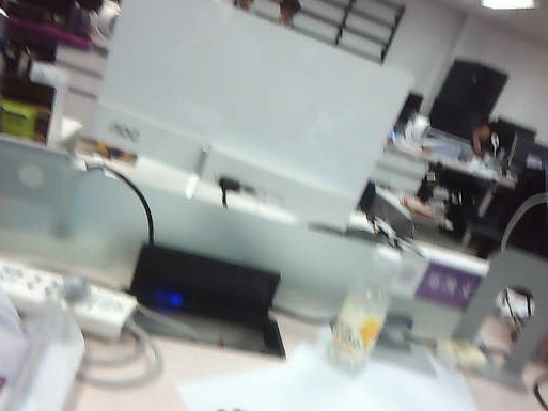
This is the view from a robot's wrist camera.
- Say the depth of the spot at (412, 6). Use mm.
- ~5602 mm
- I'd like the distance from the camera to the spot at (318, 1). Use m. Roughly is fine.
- ~5.45 m
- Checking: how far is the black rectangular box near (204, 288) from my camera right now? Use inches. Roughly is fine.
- ~30 in
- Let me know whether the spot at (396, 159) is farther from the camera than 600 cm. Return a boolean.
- false
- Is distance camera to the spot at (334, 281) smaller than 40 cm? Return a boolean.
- false
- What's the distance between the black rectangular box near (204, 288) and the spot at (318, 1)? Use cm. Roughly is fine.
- ~529 cm
